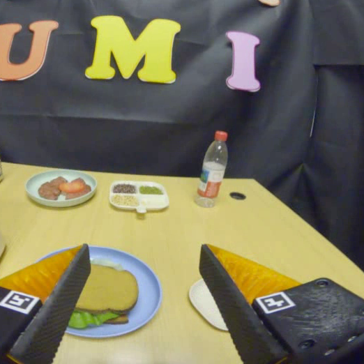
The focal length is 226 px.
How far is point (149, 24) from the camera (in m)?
0.78
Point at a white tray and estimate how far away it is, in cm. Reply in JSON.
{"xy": [204, 303], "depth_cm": 26.2}
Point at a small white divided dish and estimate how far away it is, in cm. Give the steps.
Position in the image: (162, 199)
Opposite edges: (109, 196), (168, 198)
Size in pixels = √((168 - 109)² + (198 - 196)²) = 59 px
True size ≈ 16.3 cm
Depth = focal length · true size / size in pixels = 226 · 16.3 / 59 = 62.4 cm
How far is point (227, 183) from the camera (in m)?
0.79
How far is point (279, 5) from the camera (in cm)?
75.6
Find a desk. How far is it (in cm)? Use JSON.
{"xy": [182, 230], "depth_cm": 48.7}
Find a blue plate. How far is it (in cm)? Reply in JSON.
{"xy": [147, 287], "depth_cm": 28.7}
